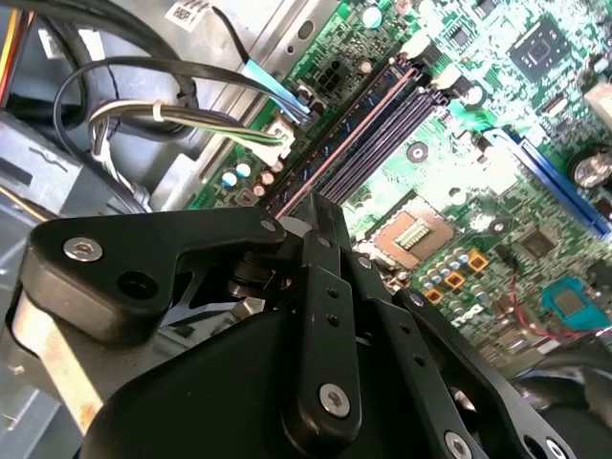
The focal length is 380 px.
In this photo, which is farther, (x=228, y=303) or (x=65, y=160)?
(x=65, y=160)

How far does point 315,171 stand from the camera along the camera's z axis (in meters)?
0.178

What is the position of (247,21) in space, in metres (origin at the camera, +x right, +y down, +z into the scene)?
(-0.029, -0.103, 0.186)

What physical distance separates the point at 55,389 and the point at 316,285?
56mm

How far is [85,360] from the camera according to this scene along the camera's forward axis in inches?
2.43

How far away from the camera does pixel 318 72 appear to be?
0.612ft

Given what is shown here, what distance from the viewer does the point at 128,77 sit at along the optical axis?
0.663 feet

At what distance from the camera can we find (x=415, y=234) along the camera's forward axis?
0.237 m

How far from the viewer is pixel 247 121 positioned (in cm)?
20.9

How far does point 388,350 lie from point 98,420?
5.7cm

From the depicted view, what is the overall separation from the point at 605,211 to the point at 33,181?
12.05 inches

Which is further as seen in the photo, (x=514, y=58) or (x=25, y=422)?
(x=514, y=58)

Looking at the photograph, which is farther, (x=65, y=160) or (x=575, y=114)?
(x=575, y=114)

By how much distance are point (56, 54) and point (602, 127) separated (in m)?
0.281

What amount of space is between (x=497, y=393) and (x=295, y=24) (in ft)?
0.583

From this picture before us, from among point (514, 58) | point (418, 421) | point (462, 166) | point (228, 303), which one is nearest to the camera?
point (418, 421)

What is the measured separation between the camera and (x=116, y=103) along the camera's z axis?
0.146 meters

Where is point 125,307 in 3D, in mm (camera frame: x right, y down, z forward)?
(-30, 13, 63)

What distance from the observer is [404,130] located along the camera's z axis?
19.7cm

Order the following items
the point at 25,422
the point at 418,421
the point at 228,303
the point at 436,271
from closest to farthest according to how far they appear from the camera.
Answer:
the point at 418,421
the point at 228,303
the point at 25,422
the point at 436,271

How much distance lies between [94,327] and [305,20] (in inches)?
6.81

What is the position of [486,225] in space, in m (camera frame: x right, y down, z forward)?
(0.112, -0.002, 0.233)

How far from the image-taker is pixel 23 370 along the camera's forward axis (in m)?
0.073
